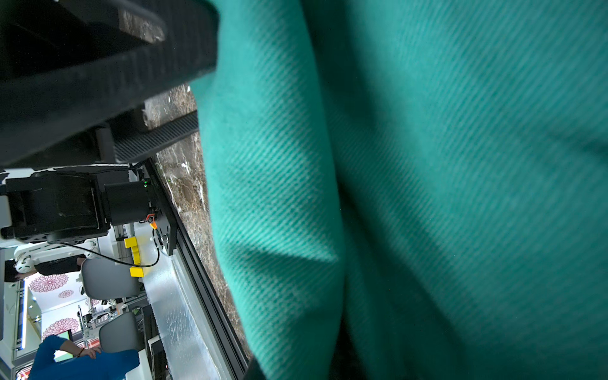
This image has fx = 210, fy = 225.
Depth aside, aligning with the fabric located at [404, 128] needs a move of 0.03 m to the right and 0.08 m up.
